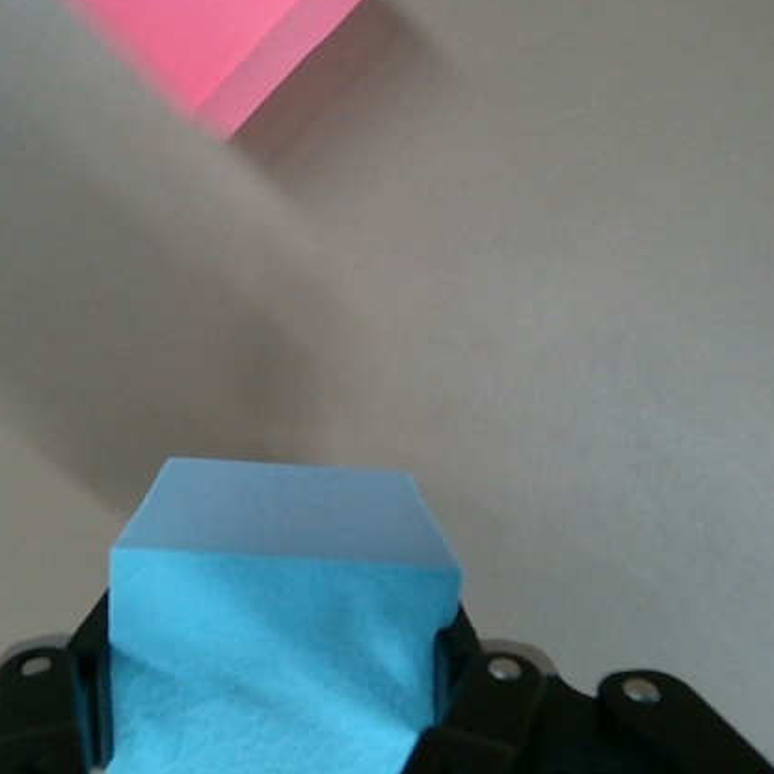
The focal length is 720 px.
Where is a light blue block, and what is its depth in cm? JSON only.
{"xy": [283, 596], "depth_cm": 12.6}
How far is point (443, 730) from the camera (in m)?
0.09
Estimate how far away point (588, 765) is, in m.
0.10
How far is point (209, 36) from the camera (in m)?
0.15
